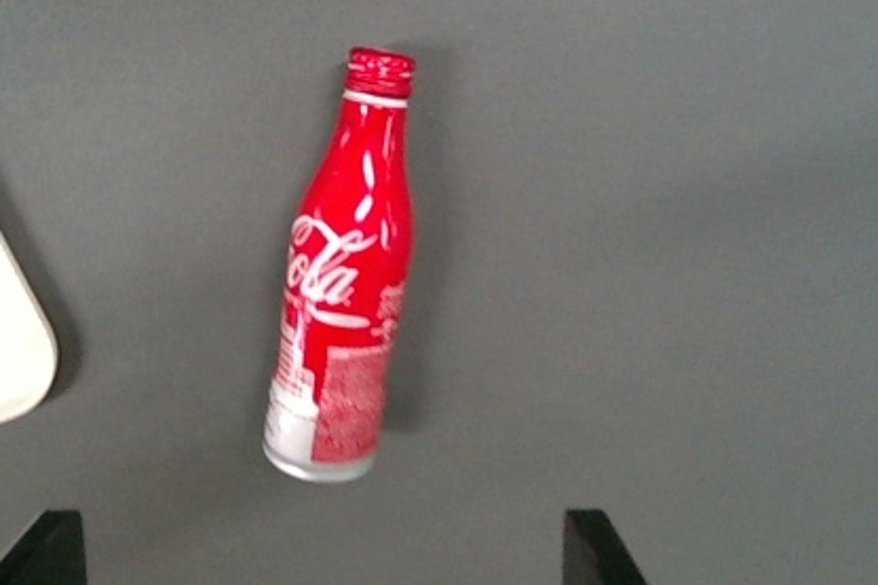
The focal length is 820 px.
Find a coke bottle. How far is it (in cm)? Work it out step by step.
Location: (349, 254)
Opposite edges: (317, 481), (378, 52)
Size in the image = sqrt((378 - 317)^2 + (481 - 52)^2) = 433 px
True size: about 18.4 cm
Depth = focal length * true size / size in the image = 820 * 18.4 / 433 = 34.8 cm
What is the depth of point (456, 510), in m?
0.41
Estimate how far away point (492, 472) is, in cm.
40.9
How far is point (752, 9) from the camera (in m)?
0.35
